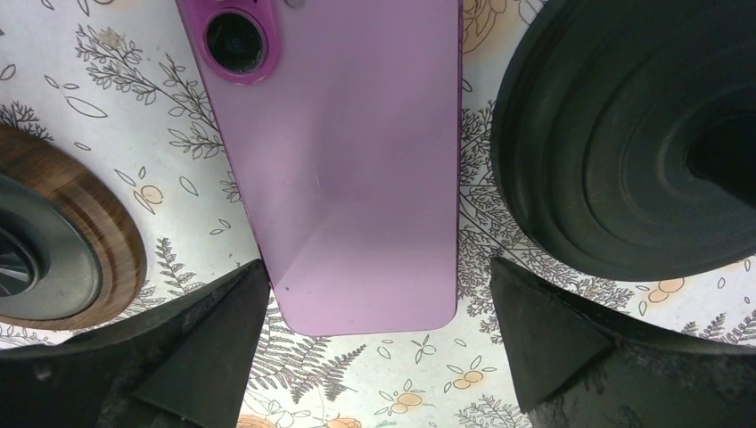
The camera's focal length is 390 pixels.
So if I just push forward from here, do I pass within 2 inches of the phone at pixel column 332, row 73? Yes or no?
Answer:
No
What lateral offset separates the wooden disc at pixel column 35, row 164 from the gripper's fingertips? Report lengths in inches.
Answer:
With respect to the gripper tips, the lateral displacement of the wooden disc at pixel column 35, row 164 is 4 inches to the left.
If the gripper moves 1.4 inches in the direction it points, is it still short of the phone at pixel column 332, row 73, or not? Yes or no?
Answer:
No
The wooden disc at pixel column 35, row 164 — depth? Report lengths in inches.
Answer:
The camera depth at the wooden disc at pixel column 35, row 164 is 5 inches.
